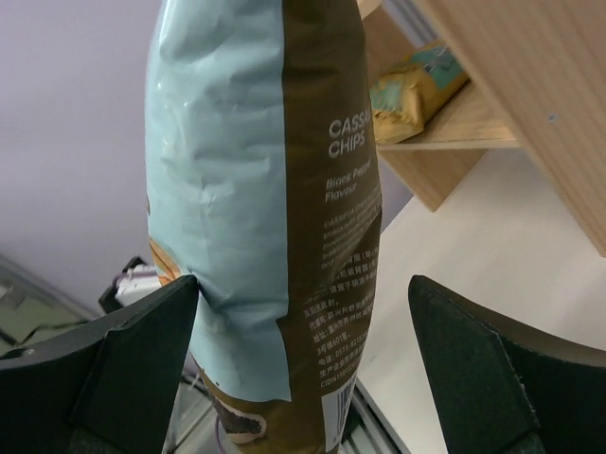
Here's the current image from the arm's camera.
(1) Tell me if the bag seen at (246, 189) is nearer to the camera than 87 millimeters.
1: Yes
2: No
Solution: 2
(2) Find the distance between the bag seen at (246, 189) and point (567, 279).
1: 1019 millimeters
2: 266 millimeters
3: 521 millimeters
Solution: 3
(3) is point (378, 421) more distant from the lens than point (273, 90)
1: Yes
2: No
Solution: 1
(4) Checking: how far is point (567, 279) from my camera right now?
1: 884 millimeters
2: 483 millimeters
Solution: 2
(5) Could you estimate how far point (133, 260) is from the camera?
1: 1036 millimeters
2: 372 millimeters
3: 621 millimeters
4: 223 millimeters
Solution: 3
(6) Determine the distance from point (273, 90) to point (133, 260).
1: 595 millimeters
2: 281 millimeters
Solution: 1
